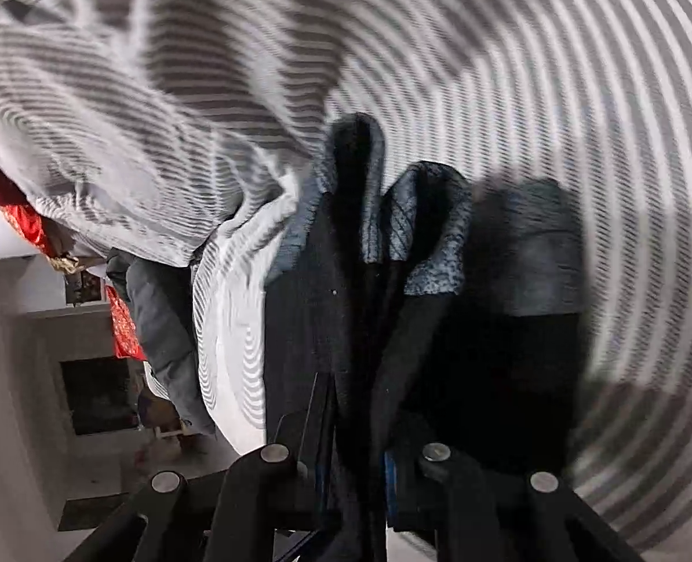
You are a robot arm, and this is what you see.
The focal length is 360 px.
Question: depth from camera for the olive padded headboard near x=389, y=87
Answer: not in frame

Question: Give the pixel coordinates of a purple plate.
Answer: not in this picture

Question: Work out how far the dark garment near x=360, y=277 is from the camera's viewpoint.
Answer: 114 mm

